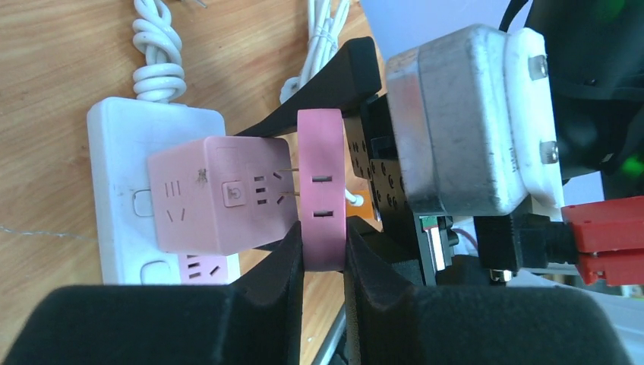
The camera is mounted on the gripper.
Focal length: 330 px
I'm trying to figure out if the white power strip at (121, 152) or the spot at pixel (134, 65) is closer to the camera. Which? The white power strip at (121, 152).
Who's closer to the camera, the thin pink plug at (323, 152) or the pink cube socket at (216, 194)? The thin pink plug.
If you measured straight from the thin pink plug at (323, 152) to the white power strip at (121, 152) with a ruler, what would you get? ~12.8 cm.
